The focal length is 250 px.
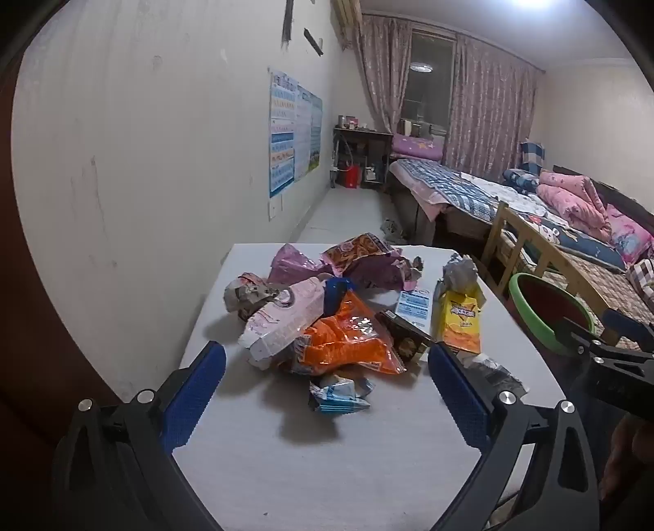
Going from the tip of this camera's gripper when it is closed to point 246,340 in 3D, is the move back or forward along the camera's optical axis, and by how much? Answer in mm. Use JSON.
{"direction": "forward", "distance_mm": 102}

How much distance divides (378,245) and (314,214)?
67.62 inches

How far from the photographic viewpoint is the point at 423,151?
239.5cm

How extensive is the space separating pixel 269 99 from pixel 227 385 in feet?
3.330

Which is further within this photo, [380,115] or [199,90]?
[380,115]

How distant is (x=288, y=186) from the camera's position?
129.3 centimetres

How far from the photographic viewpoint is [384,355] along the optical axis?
0.241 meters

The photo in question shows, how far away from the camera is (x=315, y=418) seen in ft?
0.750

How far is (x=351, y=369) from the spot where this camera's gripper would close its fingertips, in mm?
151

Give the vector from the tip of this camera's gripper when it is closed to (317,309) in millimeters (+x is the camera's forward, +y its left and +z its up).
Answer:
(178, 12, -6)

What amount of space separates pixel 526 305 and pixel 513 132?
3517 millimetres

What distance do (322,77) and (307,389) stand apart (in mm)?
2139

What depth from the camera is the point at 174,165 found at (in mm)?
434

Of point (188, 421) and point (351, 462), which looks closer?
point (188, 421)

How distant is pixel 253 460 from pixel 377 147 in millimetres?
3251

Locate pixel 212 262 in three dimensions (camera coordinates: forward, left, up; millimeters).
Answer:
(683, 337, 39)

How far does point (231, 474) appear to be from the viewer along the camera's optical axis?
0.164m

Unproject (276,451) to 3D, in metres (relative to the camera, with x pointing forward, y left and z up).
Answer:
(0.193, 0.049, -0.168)

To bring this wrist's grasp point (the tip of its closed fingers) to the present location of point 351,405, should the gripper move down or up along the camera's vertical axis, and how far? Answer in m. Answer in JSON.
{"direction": "down", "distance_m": 0.079}

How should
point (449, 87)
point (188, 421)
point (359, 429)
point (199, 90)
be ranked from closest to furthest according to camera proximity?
point (188, 421) → point (359, 429) → point (199, 90) → point (449, 87)

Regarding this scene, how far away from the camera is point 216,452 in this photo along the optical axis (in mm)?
181

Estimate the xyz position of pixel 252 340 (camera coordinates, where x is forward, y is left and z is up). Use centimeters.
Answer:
(23.2, 7.3, -6.3)

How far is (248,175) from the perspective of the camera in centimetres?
81.4

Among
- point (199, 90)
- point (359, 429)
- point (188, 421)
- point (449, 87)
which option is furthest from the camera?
point (449, 87)

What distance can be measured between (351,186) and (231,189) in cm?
239.3

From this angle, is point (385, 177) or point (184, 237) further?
point (385, 177)

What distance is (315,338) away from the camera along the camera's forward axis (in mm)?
238
